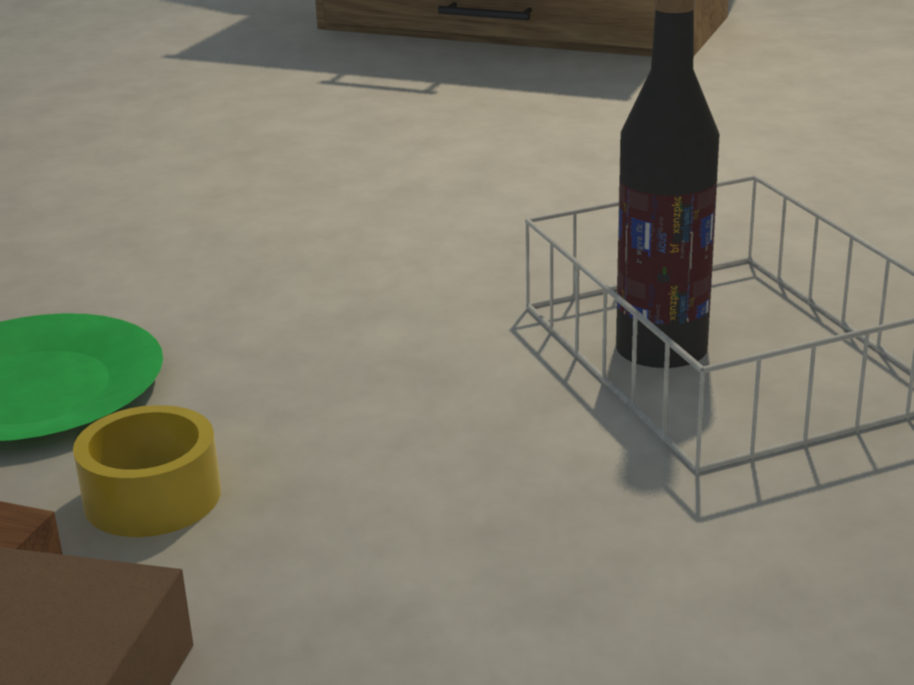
Q1. Which one is more in the foreground, the bottle at column 667, row 200 or the spot at column 781, row 278?
A1. bottle at column 667, row 200

Q2. Which one is more in the foreground, the spot at column 491, row 313 or the spot at column 69, row 27?
A2. spot at column 491, row 313

Q3. Which one is more in the foreground, the spot at column 632, row 387 or the spot at column 615, row 215?
A3. spot at column 632, row 387

Q4. Please report the distance between the lens and the spot at column 141, row 289. [m] Number only.
A4. 1.34

Q5. Please tell me the depth of the spot at column 803, row 179 as seen from the camera. [m] Number only.
A5. 1.53

Q6. Estimate the distance that separates the spot at column 615, row 215 and the bottle at column 667, row 200. [m] Number only.
A6. 0.35

